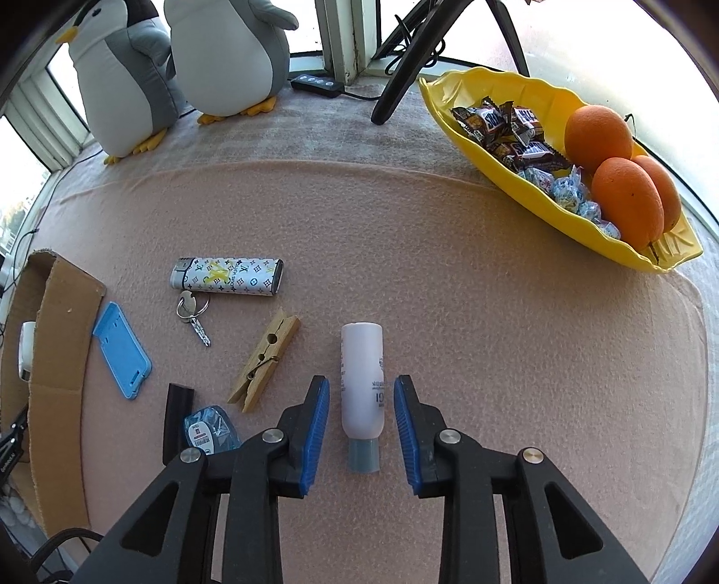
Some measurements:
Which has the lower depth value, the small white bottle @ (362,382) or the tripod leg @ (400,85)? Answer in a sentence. The small white bottle is closest.
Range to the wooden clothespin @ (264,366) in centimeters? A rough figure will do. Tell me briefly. Roughly 13 cm from the viewpoint.
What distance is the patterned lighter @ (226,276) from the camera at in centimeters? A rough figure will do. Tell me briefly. 15 cm from the camera.
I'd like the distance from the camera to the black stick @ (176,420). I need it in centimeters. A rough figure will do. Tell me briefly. Close to 12 cm.
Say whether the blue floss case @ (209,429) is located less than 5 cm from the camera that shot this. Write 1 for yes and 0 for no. 0
